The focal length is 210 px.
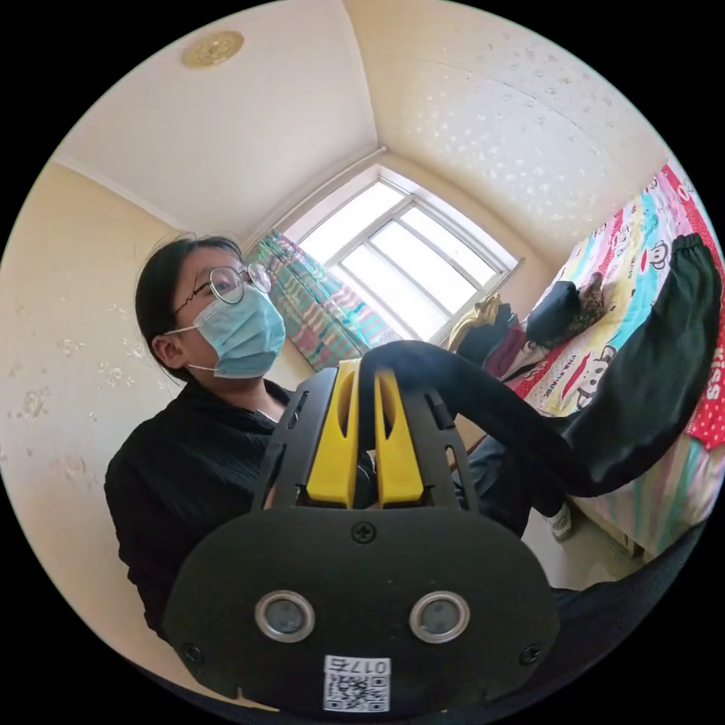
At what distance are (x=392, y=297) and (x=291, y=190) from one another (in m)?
1.867

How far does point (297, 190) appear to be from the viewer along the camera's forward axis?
202.1 centimetres

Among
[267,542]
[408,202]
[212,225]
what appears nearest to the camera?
[267,542]

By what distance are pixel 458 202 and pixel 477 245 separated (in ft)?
1.862

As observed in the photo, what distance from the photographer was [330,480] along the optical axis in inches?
2.46

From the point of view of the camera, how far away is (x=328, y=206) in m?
2.269

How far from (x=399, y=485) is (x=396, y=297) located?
2313 mm

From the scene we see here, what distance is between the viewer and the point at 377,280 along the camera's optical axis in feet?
7.355

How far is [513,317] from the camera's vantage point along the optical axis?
93.4cm

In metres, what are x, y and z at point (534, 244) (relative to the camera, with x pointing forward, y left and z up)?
(1.639, -1.918, 1.389)

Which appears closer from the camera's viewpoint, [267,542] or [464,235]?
[267,542]

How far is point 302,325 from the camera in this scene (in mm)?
2016

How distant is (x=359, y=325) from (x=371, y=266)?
0.883 meters

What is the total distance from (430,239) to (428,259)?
1.020ft

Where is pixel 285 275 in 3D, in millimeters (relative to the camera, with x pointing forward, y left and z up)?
(2001, 804, 976)

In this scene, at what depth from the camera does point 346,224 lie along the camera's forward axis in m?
2.347

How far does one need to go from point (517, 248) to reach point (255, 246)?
3064 mm

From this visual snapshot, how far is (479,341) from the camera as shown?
0.840 metres

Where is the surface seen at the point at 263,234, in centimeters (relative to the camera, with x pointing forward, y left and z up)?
(212.6, 121.5, 164.8)

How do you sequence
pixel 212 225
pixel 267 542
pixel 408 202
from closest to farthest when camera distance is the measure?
pixel 267 542, pixel 212 225, pixel 408 202

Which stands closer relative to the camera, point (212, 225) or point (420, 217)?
point (212, 225)

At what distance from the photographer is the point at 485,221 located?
181.2 cm

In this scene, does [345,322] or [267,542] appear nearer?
[267,542]
